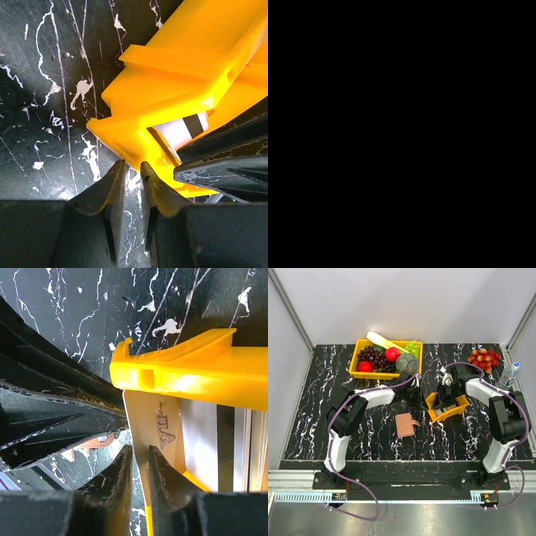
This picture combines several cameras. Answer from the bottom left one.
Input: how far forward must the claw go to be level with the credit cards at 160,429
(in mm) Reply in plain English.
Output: Depth-wise, along the approach, the credit cards at 160,429 lies in front of the fingers by 9 mm.
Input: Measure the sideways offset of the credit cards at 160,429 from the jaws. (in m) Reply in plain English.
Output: With respect to the gripper tips, the lateral displacement of the credit cards at 160,429 is 0.012 m right.
